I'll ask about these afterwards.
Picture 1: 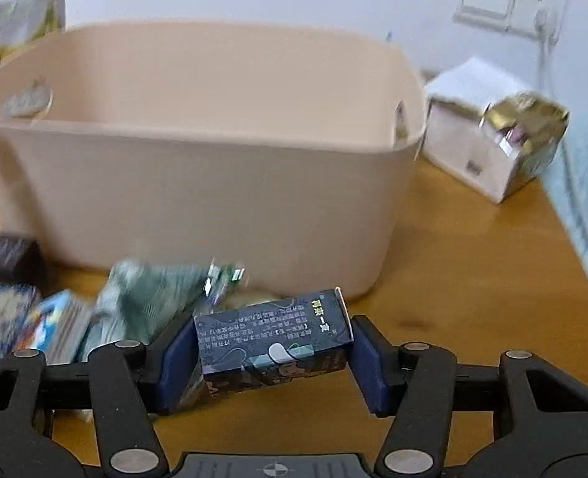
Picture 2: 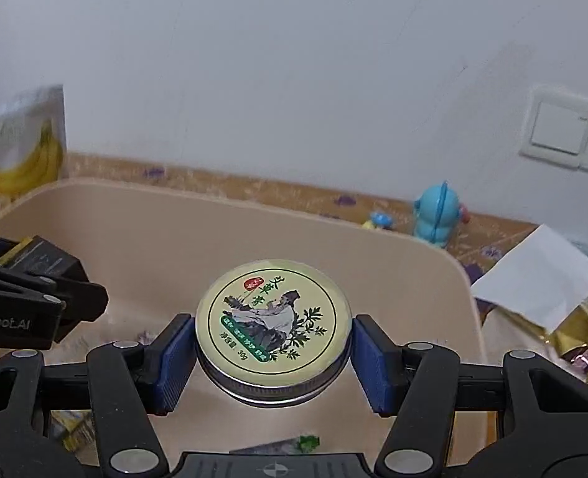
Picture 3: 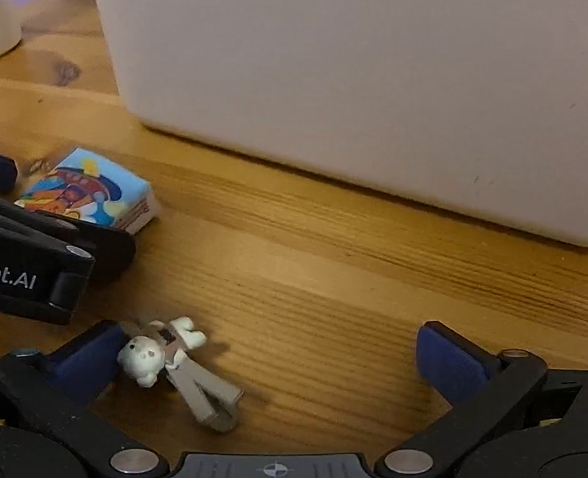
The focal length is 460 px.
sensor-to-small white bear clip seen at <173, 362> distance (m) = 0.134
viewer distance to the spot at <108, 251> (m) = 0.156
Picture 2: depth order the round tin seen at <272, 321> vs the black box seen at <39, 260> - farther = black box
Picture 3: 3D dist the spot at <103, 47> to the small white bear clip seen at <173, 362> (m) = 0.280
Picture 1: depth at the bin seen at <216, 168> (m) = 0.211
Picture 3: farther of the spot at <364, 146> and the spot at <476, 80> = spot at <364, 146>
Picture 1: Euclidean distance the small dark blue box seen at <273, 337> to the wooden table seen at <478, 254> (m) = 0.256
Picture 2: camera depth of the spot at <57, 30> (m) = 0.533
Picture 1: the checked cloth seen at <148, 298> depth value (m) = 0.212
